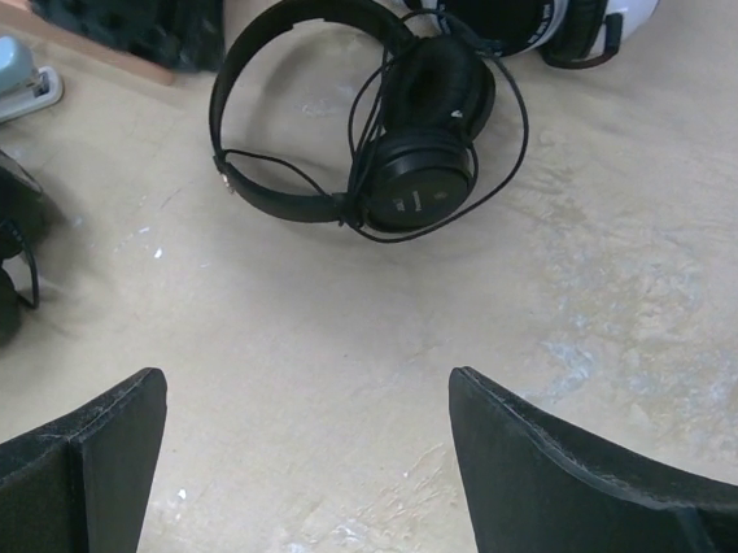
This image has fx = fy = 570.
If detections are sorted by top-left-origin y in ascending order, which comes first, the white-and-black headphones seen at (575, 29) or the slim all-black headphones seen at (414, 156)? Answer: the white-and-black headphones
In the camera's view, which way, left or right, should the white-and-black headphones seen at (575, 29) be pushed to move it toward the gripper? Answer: left
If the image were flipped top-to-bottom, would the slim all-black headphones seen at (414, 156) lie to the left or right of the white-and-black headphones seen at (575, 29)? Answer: left
